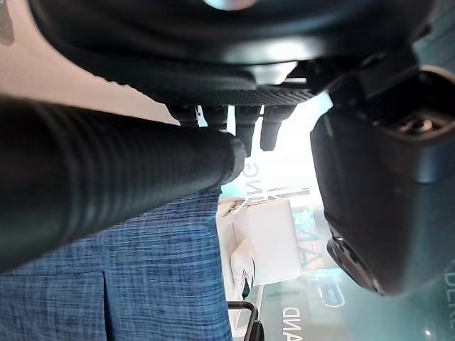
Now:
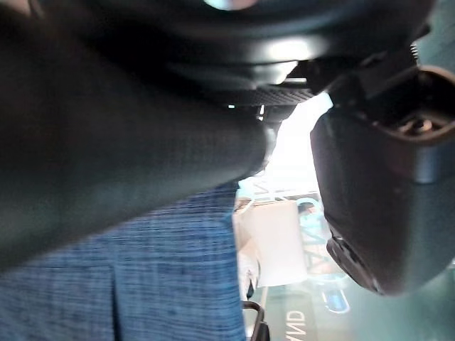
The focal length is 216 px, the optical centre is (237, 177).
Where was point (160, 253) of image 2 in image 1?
[148, 256]
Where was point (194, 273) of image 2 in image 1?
[180, 273]
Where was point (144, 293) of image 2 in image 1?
[135, 294]
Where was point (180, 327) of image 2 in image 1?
[170, 325]
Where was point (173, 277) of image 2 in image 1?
[161, 278]
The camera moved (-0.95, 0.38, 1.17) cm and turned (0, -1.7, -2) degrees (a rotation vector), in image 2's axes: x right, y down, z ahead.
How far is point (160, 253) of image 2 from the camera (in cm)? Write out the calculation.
Same point in image 1: (148, 256)
Lens distortion: small
Corrected for the turn = (148, 256) rotated by (0, 1.7, 2) degrees = (153, 252)
Disparity in x = 153 - 160 = -7 px, too small to triangulate
Depth by eye: about 15.2 cm
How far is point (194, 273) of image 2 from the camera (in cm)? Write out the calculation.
Same point in image 1: (180, 273)
Lens distortion: small
Corrected for the turn = (180, 273) rotated by (0, 1.7, 2) degrees = (184, 270)
Disparity in x = 184 - 194 = -10 px
Pixels from centre = 184 - 237 = -53 px
Depth = (focal length * move right - pixels from centre * move ahead) / disparity = (216 * (-0.95) - (-53) * 1.17) / (-10) = (-205.2 - (-62.01)) / (-10) = -143.19 / (-10) = 14.3 cm
